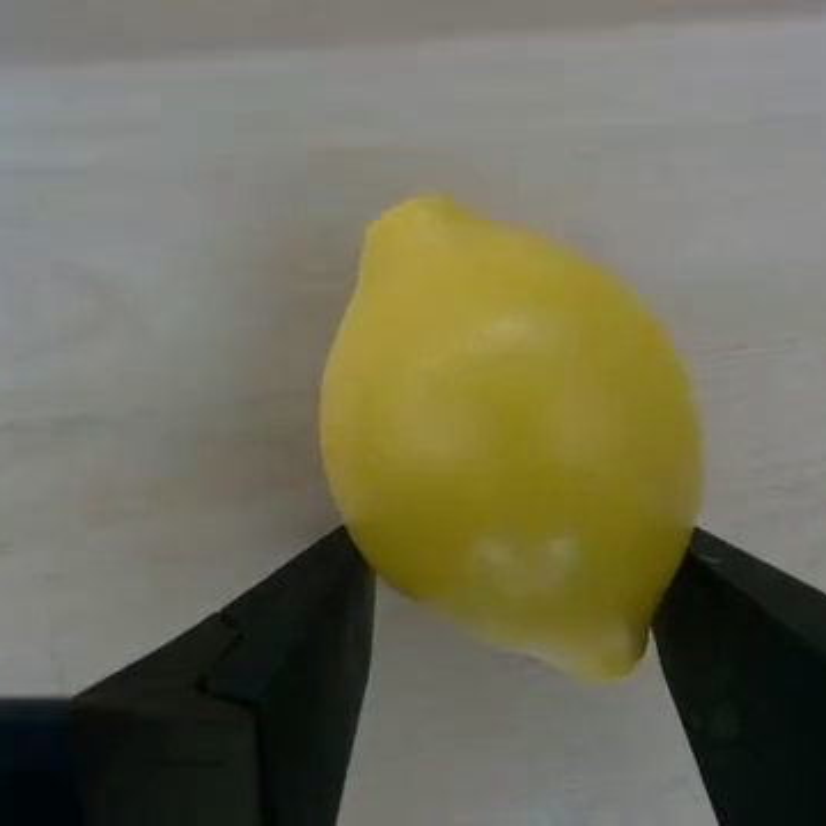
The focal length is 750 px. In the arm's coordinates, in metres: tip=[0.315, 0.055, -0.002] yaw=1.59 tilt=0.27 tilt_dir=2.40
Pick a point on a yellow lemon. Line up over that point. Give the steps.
Yellow lemon: pixel (512, 437)
Spot straight below the gripper: (493, 549)
Gap right in the image ~ -0.005 m, after correcting for the viewing angle (in raw pixels, the point is right of the landing spot)
Gap up in the image ~ 0.021 m
Image right, in the arm's axes = (cos(yaw), sin(yaw)) = (cos(1.59), sin(1.59)) = (-0.019, 1.000)
Image up, in the arm's axes = (-sin(yaw), cos(yaw)) = (-1.000, -0.019)
Move = gap right * image right + gap up * image up = -0.005 * (-0.019, 1.000) + 0.021 * (-1.000, -0.019) = (-0.021, -0.005) m
Goal = tip + move = (0.315, 0.055) + (-0.021, -0.005) = (0.294, 0.050) m
Distance to move = sqrt((-0.021)**2 + (-0.005)**2) = 0.022 m
Lined up already (within 0.02 m)? 0.022 >= 0.02, so no
